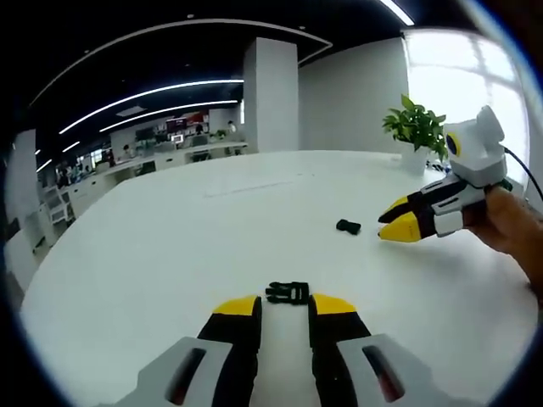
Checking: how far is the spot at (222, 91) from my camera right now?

Roughly 151.0 inches.

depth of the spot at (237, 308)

Depth: 3.2 inches.

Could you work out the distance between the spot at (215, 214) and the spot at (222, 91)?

Roughly 196.9 inches.

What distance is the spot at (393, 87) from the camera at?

That's 60.6 inches.

